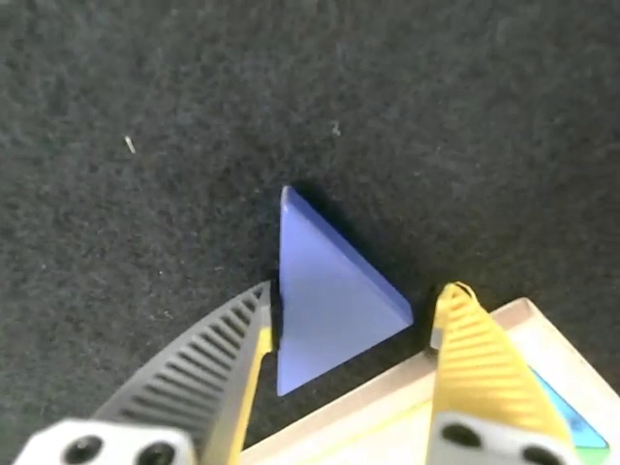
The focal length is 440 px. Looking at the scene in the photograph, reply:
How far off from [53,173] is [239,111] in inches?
2.21

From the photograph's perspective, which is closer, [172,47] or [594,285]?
[172,47]

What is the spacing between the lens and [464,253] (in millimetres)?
128

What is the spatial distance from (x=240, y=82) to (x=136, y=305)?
80 mm

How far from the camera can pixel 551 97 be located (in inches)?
4.16

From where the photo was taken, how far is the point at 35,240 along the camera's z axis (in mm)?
134

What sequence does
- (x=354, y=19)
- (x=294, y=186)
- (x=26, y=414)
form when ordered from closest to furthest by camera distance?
(x=354, y=19) → (x=294, y=186) → (x=26, y=414)

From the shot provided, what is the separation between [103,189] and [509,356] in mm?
112

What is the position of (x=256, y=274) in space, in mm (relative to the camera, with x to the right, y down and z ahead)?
(-13, 15, 135)

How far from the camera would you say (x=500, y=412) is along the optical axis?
0.271 ft

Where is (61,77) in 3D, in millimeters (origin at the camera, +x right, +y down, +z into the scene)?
(-59, -37, 111)

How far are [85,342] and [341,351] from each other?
0.289 feet

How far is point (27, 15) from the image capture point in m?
0.103

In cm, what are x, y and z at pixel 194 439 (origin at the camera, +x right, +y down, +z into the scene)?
(-1.8, 3.7, 7.6)

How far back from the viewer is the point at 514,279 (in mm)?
130

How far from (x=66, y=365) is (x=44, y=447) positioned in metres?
0.099

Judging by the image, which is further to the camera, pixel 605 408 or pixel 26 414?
pixel 26 414

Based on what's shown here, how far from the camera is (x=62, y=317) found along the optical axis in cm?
14.7

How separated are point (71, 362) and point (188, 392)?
0.093 metres

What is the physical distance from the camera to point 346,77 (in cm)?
10.7

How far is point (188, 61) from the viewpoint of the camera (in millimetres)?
107

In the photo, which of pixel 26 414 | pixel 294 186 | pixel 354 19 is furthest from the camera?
pixel 26 414

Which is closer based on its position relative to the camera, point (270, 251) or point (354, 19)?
point (354, 19)
